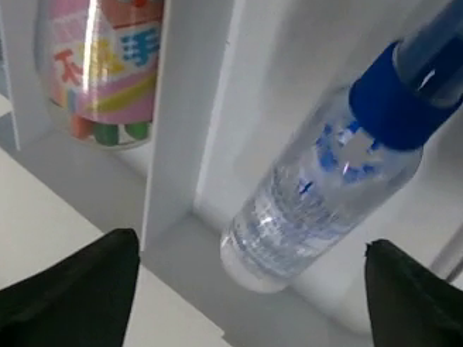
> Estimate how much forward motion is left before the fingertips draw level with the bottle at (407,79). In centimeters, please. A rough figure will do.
2
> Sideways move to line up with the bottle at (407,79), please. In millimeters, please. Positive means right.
38
